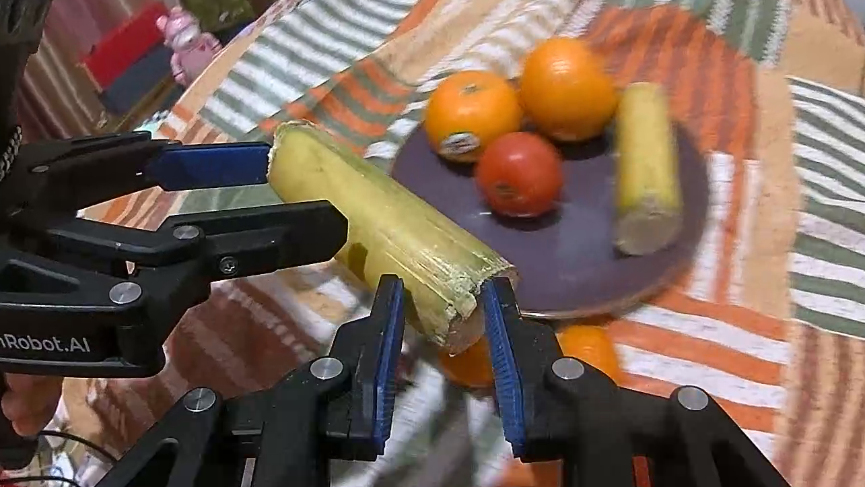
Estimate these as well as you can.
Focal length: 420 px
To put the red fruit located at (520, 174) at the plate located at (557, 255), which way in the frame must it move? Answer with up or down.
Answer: down
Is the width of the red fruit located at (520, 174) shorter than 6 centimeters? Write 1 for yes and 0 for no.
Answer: 1
